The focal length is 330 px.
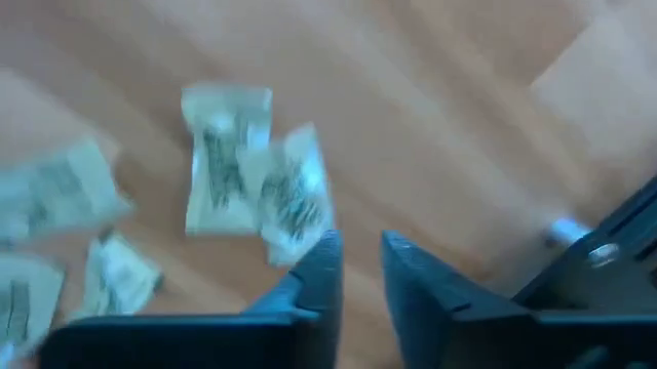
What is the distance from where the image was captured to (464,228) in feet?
0.545

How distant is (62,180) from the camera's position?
134mm

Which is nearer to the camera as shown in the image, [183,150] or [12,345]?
[183,150]

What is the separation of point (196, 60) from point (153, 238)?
0.261 ft

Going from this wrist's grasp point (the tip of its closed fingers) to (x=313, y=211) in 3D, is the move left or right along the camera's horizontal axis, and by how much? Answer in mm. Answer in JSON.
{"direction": "left", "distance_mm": 19}

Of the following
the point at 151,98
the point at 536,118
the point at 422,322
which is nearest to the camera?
the point at 422,322

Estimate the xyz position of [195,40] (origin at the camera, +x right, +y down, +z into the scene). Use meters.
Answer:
(-0.051, -0.054, 0.122)

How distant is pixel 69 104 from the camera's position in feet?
0.411

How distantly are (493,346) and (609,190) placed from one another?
0.560ft

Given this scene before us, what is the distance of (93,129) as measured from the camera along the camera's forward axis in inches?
5.09

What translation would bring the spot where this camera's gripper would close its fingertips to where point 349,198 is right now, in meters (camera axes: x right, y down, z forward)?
(-0.003, -0.013, 0.043)

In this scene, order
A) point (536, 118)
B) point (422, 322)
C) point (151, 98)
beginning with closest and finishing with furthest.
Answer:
1. point (422, 322)
2. point (151, 98)
3. point (536, 118)

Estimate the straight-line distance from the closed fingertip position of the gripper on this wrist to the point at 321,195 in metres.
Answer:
0.045

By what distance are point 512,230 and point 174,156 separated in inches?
6.49

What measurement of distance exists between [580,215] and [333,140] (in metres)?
0.136

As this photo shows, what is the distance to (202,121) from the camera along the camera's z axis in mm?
133

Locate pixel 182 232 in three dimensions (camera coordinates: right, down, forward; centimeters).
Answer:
(-6.7, 2.1, 14.9)

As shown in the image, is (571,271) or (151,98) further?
(571,271)

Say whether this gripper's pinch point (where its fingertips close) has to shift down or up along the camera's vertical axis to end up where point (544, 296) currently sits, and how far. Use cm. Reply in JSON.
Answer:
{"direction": "down", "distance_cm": 3.9}

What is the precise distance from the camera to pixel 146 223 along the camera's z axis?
14.5 centimetres

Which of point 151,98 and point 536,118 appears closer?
point 151,98

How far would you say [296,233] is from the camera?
0.155 metres

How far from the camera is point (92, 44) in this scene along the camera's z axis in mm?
119

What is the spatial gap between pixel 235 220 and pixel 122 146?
54mm

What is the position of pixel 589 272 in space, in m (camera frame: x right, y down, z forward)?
(0.128, 0.043, 0.165)

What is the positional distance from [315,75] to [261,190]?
0.053 meters

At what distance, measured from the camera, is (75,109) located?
0.126 metres
